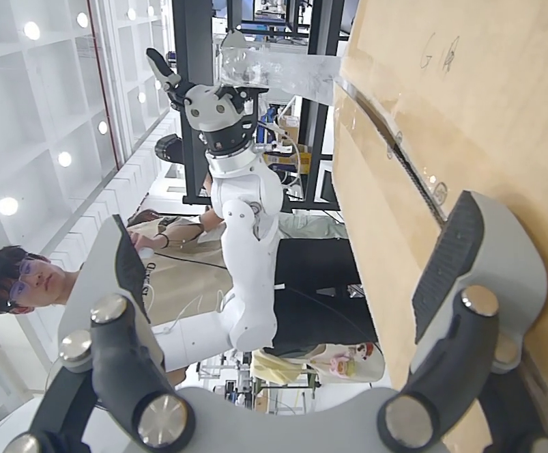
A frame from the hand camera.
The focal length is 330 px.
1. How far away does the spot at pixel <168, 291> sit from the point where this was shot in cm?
96.2 cm
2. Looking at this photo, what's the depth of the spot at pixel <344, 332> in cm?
89.9 cm
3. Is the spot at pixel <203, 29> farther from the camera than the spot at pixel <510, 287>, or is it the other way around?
The spot at pixel <203, 29>
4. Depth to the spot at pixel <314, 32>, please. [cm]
90.7 cm
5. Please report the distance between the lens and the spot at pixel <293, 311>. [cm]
90.9 cm
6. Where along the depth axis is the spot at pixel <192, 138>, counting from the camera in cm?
82.4 cm
